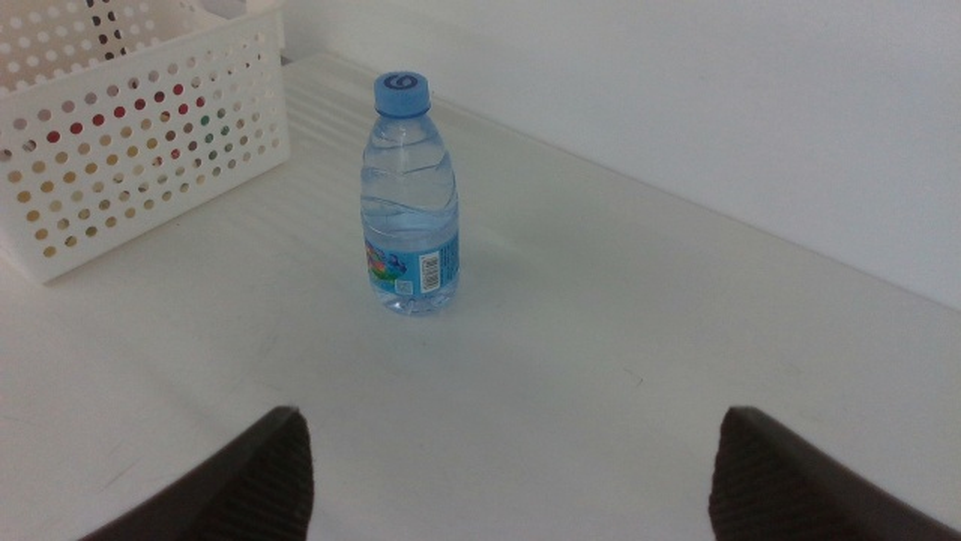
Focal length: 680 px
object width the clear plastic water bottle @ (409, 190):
60mm
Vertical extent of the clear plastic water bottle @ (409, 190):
173mm
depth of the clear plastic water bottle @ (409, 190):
412mm
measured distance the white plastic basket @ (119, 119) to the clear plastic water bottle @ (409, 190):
230mm
